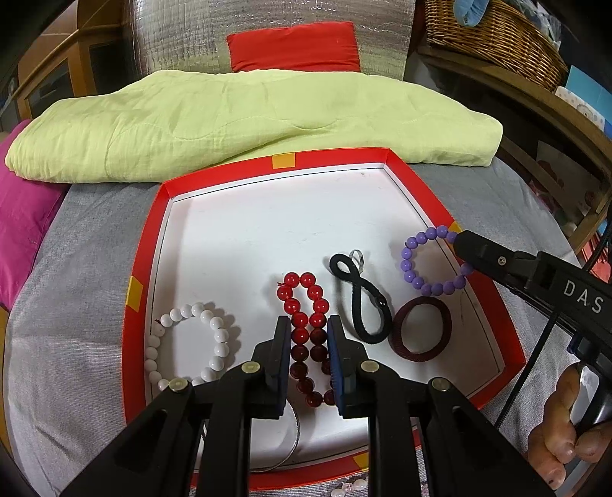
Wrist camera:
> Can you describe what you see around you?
Your black gripper is over a white board with a red border, which holds several beaded loops, a black cord and some plain rings. The board rests on grey fabric, with a pale yellow-green folded cloth and a red cushion behind it. A hand is visible at the lower right, and a wicker basket sits on a wooden shelf at the upper right.
> the red-rimmed tray near (147, 237) further than 70 millimeters from cam
(yes/no)
yes
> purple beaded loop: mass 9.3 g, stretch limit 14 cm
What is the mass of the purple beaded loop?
9.3 g
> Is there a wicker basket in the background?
Yes, at the upper right.
> Tell me the distance from the viewpoint to the folded pale-green quilt near (249, 126). I need it in mm. A rough figure will do.
237 millimeters
> How far is point (156, 141) from me, looking through this camera, in mm? A rough figure will do.
207 millimeters
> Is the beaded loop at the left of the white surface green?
No, the beaded loop on the left is white.
> Tell me the distance from the viewpoint to point (153, 149). I need it in mm. A rough figure will do.
209 millimeters
